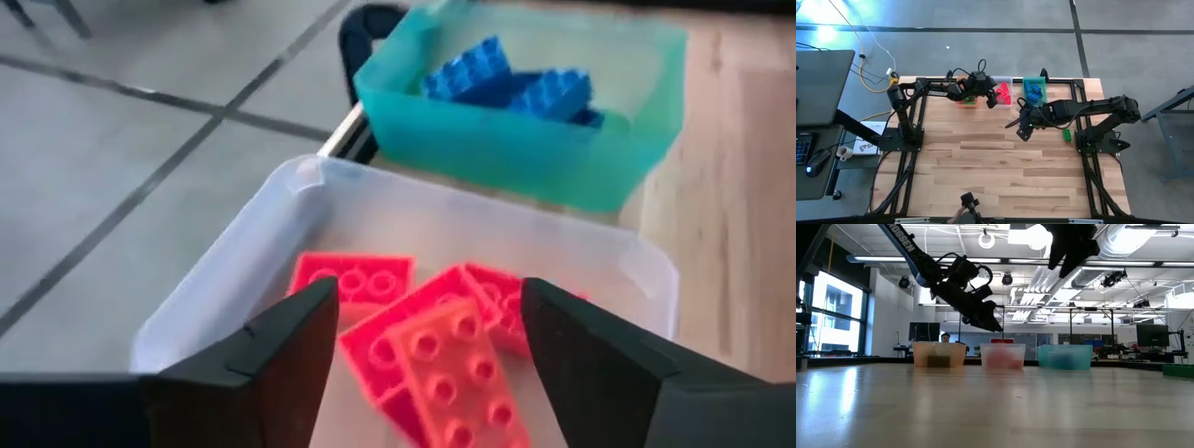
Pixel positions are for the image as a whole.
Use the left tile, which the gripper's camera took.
Question: Range to the green tub at x=523, y=142? Reply in plain English.
Answer: The camera is 223 mm from the green tub at x=523, y=142.

Question: hey which is further back, pixel x=463, y=302 or pixel x=256, y=189
Reply in plain English.
Answer: Probably pixel x=256, y=189.

Question: what depth is pixel x=387, y=155 at
Reply in plain English.
Answer: 288 mm, roughly.

Question: how about pixel x=470, y=34, is it farther than 200 mm from the camera
Answer: yes

Question: Pixel x=260, y=48 further away than pixel x=172, y=316?
Answer: yes

